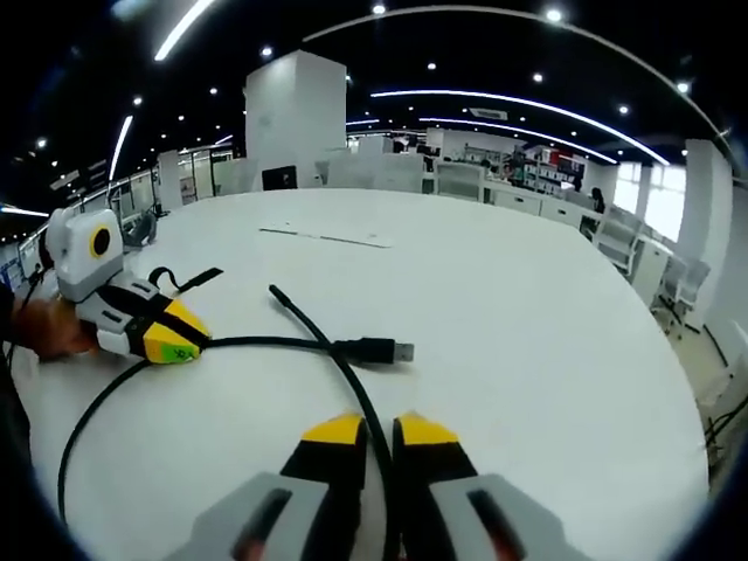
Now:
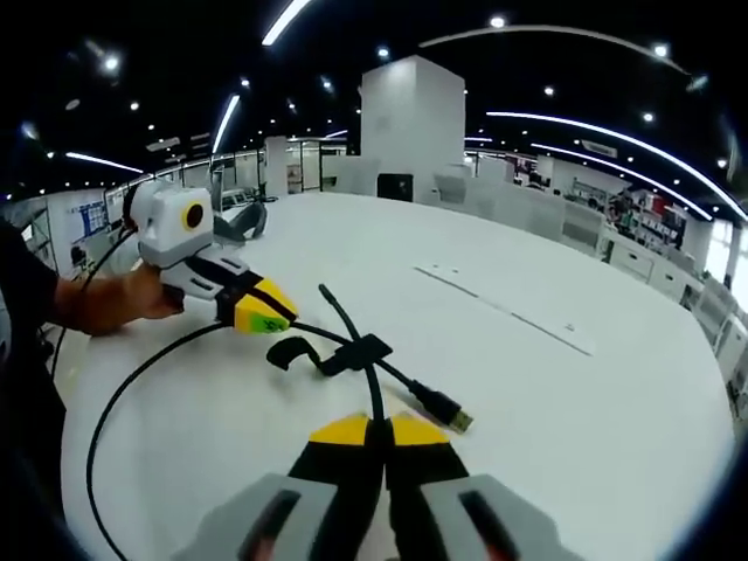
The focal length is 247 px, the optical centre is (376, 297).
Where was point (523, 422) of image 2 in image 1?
[300, 287]
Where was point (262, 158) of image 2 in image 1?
[156, 176]
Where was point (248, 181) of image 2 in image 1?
[144, 204]
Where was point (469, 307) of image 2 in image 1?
[289, 241]
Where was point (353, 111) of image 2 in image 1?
[241, 113]
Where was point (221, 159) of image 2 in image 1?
[117, 185]
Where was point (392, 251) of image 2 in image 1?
[248, 224]
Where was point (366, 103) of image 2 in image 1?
[250, 104]
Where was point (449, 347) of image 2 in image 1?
[262, 262]
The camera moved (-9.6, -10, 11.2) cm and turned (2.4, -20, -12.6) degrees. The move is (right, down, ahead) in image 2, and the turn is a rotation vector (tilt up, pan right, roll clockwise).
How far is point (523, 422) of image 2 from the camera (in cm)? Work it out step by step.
Same point in image 1: (300, 287)
Lens distortion: too large to triangulate
Estimated depth ≈ 14.2 cm
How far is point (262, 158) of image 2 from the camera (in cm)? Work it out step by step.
Same point in image 1: (156, 176)
Lens distortion: too large to triangulate
Estimated depth ≈ 488.5 cm
